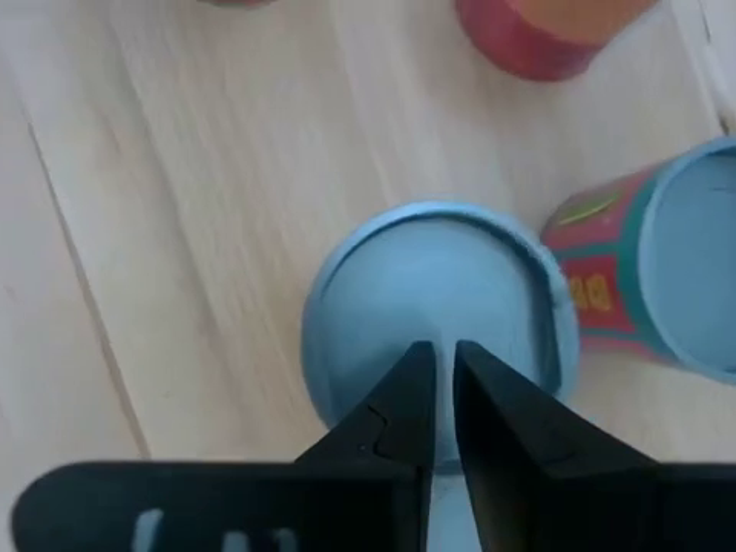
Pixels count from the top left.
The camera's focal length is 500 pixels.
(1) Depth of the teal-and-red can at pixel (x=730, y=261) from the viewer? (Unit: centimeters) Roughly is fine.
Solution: The depth is 12 centimeters.
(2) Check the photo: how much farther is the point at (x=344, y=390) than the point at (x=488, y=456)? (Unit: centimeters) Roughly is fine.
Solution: Around 3 centimeters deeper.
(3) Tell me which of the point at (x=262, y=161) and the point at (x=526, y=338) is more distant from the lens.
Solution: I think the point at (x=262, y=161).
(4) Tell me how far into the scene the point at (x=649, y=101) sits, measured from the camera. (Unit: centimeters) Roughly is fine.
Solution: 21 centimeters from the camera.
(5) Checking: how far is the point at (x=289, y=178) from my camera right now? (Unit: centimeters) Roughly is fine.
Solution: I'd estimate 19 centimeters.
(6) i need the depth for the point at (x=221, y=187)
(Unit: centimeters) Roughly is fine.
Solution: 19 centimeters or so.
